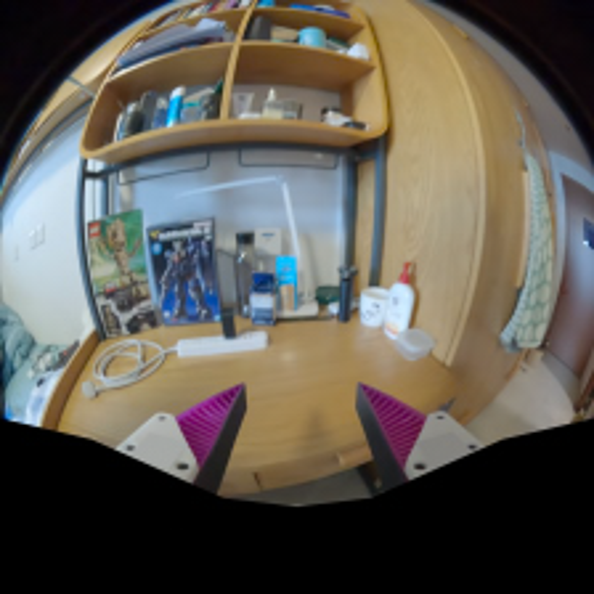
Give the depth of pixel column 470, row 314 relative to the camera. 0.389 m.
Where along the depth axis is the wooden desk at column 306, row 385, counting from the camera? 0.434 m.
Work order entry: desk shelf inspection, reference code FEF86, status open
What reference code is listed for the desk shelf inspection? FEF86
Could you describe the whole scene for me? A two-jawed gripper with magenta ridged pads reaches toward a wooden desk in what looks like a bedroom. Boxes, bottles and a white lamp stand along the back of the desk, with a coiled cable in front of them on the left. Above is a wooden shelf unit filled with books and small items, and a wooden cabinet stands to the right.
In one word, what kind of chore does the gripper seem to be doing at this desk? Tidying
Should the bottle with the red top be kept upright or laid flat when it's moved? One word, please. Upright
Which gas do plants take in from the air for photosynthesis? Carbon dioxide
